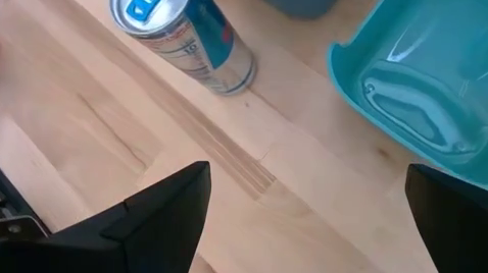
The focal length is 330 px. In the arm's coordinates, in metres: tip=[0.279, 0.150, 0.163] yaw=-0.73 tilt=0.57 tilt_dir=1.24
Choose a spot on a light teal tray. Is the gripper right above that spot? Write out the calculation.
Light teal tray: at (485, 98)
Spot straight below the gripper: (342, 170)
Error right in the picture ~ 0.113 m
Error up in the picture ~ 0.057 m
Picture right, in the arm's axes = (cos(yaw), sin(yaw)) = (cos(-0.73), sin(-0.73)) = (0.745, -0.667)
Picture up, in the arm's axes = (-sin(yaw), cos(yaw)) = (0.667, 0.745)
Move = error right * picture right + error up * picture up = 0.113 * (0.745, -0.667) + 0.057 * (0.667, 0.745) = (0.122, -0.033) m
New position = tip + move = (0.279, 0.150) + (0.122, -0.033) = (0.401, 0.117) m
Length of the move = sqrt(0.122**2 + (-0.033)**2) = 0.126 m
Lined up (within 0.02 m)? 0.126 >= 0.02, so no
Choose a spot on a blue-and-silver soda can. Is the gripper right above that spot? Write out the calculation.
Blue-and-silver soda can: at (165, 10)
Spot straight below the gripper: (342, 170)
Error right in the picture ~ -0.086 m
Error up in the picture ~ 0.087 m
Picture right, in the arm's axes = (cos(yaw), sin(yaw)) = (cos(-0.73), sin(-0.73)) = (0.745, -0.667)
Picture up, in the arm's axes = (-sin(yaw), cos(yaw)) = (0.667, 0.745)
Move = error right * picture right + error up * picture up = -0.086 * (0.745, -0.667) + 0.087 * (0.667, 0.745) = (-0.006, 0.122) m
New position = tip + move = (0.279, 0.150) + (-0.006, 0.122) = (0.273, 0.272) m
Length of the move = sqrt((-0.006)**2 + 0.122**2) = 0.122 m
Lined up (within 0.02 m)? 0.122 >= 0.02, so no
